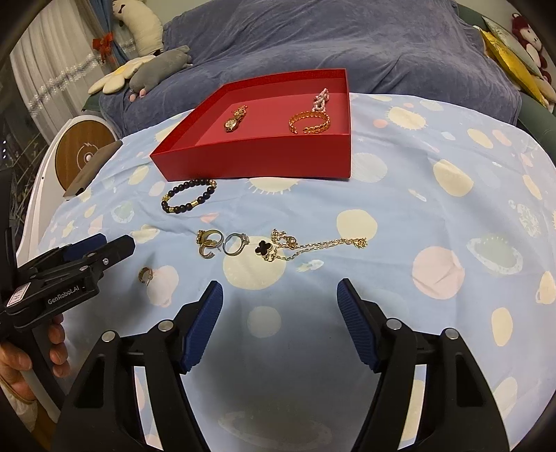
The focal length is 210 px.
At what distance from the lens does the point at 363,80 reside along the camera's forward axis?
58.9 centimetres

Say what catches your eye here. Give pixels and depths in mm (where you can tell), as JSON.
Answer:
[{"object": "brown phone-like slab", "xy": [94, 169]}, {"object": "gold hoop earring", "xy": [146, 275]}, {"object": "gold watch", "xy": [232, 123], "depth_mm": 303}, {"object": "gold chain bangle", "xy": [309, 122]}, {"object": "dark bead bracelet", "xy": [189, 196]}, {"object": "clover earring", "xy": [209, 242], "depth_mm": 188}]

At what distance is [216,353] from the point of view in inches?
5.08

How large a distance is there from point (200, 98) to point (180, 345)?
0.972m

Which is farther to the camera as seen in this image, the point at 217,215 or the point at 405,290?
the point at 217,215

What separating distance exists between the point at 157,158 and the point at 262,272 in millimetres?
196

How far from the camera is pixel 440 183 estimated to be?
6.69 inches

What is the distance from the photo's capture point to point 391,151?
0.211m

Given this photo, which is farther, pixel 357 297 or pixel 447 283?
pixel 447 283

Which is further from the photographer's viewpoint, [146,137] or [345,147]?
[146,137]

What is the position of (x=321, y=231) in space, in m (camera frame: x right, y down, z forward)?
(0.036, 0.005, 0.172)

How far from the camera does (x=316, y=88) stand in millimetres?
323

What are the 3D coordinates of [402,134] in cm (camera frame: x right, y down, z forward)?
(15.3, -11.2, 21.3)

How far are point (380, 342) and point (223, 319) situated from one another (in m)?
0.113

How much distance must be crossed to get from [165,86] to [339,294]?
119.2 cm

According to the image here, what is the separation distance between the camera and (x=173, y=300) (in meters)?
0.160

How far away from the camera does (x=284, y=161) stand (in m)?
0.196

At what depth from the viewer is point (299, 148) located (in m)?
0.179
